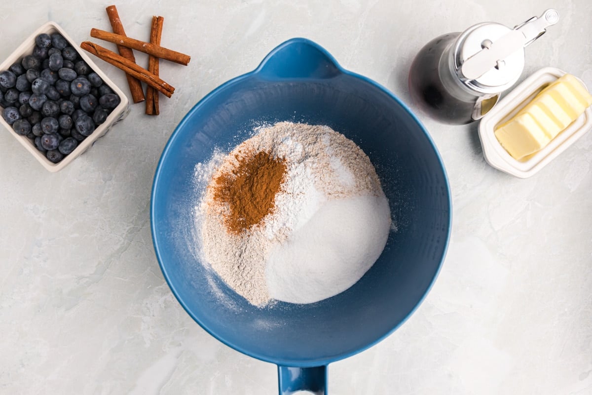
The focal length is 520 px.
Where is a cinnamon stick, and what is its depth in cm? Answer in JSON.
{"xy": [141, 46], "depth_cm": 42.7}
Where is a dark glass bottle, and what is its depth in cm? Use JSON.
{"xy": [435, 87], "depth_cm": 40.7}
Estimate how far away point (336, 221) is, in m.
0.412
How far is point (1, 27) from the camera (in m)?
0.439
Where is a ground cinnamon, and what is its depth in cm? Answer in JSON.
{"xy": [249, 189], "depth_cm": 41.3}
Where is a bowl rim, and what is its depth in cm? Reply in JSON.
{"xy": [197, 109], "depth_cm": 37.7}
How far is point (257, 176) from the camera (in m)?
0.413
